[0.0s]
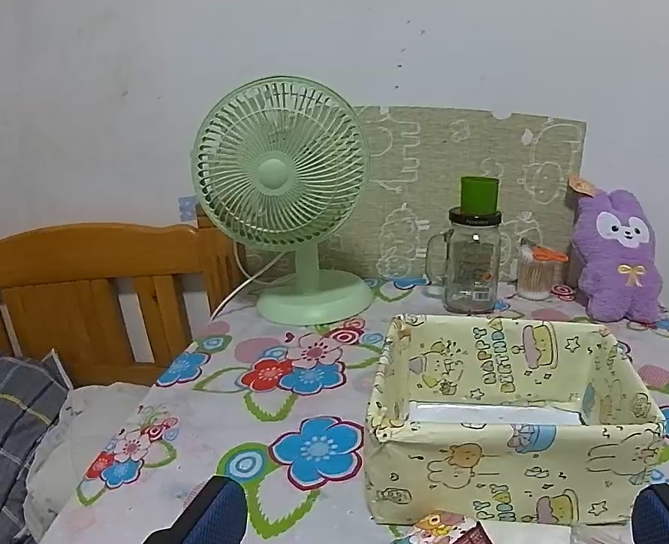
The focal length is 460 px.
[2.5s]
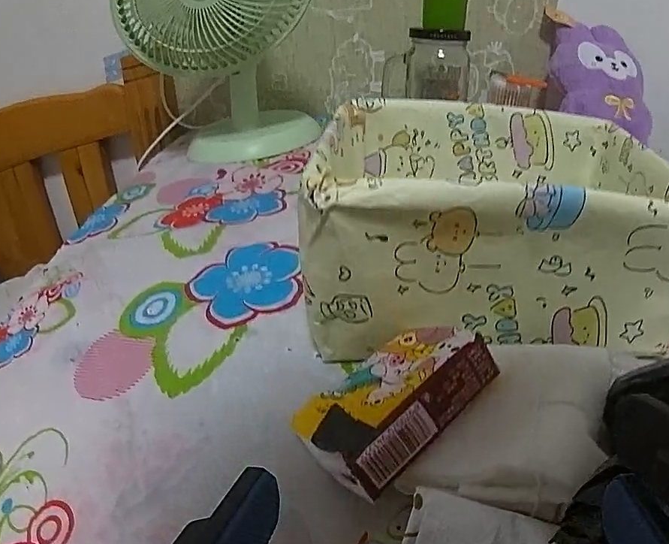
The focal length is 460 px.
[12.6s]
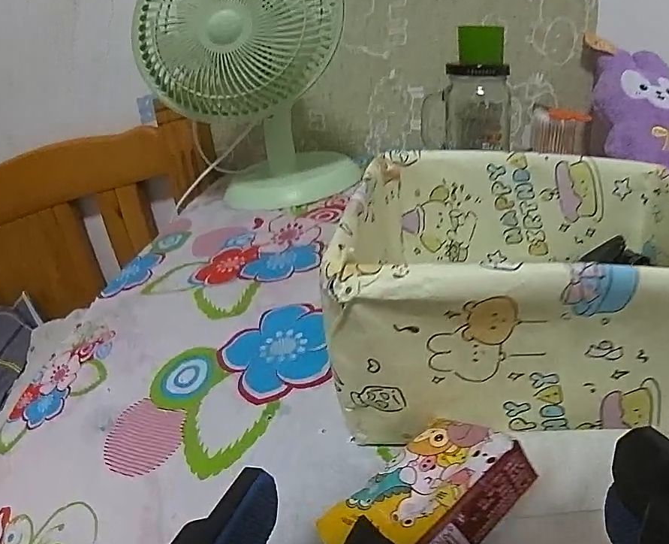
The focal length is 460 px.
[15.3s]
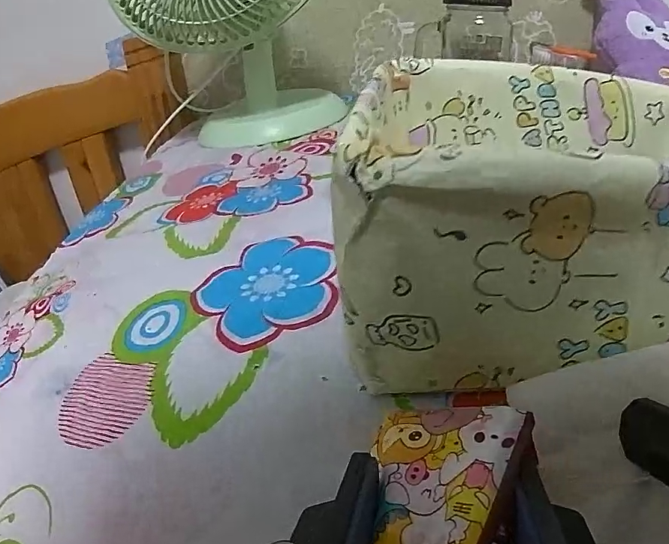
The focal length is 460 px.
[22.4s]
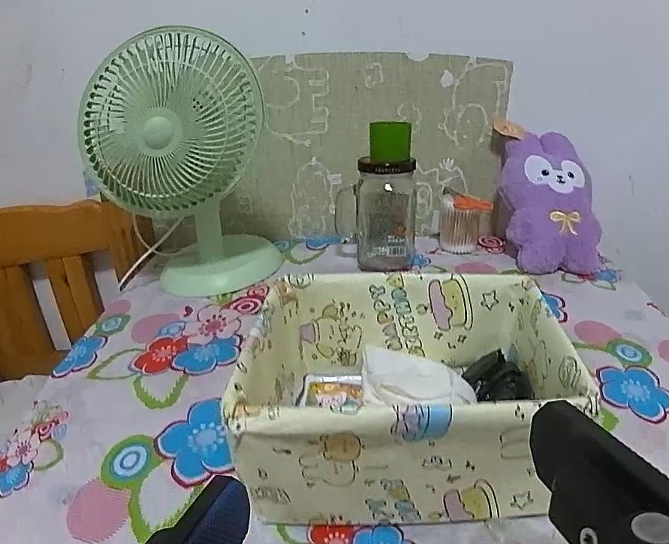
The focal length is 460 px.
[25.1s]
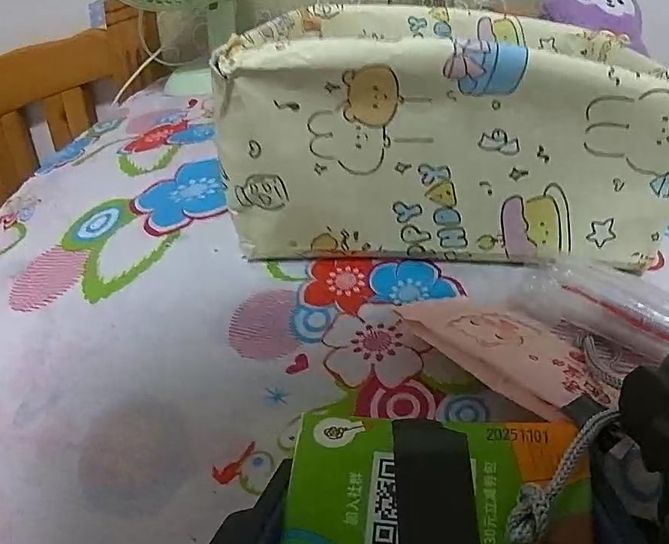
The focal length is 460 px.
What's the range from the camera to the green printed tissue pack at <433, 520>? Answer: about 3in
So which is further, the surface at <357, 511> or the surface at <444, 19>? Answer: the surface at <444, 19>
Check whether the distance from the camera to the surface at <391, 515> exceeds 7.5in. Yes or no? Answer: no
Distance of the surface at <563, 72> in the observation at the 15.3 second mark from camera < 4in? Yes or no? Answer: no
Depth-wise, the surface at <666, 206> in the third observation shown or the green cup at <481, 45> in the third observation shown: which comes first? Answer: the surface at <666, 206> in the third observation shown
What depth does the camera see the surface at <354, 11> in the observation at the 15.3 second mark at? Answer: about 21in
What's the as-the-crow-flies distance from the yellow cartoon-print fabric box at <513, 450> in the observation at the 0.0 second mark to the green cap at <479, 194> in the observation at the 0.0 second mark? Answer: about 16in
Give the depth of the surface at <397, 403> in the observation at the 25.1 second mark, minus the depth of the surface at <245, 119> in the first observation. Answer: -14in
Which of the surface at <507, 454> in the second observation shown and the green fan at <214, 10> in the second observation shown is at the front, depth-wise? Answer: the surface at <507, 454> in the second observation shown
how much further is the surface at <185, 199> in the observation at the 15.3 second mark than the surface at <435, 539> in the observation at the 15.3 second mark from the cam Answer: about 11in
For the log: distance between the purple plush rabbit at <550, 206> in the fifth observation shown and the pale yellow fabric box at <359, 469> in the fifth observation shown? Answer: about 19in
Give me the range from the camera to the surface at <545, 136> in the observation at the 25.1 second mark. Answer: about 6in
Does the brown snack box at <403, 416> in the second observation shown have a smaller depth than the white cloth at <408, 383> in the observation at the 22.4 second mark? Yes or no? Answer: yes
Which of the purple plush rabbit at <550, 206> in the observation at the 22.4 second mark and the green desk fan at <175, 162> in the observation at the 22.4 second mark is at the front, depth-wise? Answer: the green desk fan
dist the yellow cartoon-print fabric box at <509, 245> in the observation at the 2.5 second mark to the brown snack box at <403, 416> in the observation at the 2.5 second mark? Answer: about 3in
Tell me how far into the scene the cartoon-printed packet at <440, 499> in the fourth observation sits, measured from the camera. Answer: about 4in
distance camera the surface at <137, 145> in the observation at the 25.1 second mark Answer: about 15in
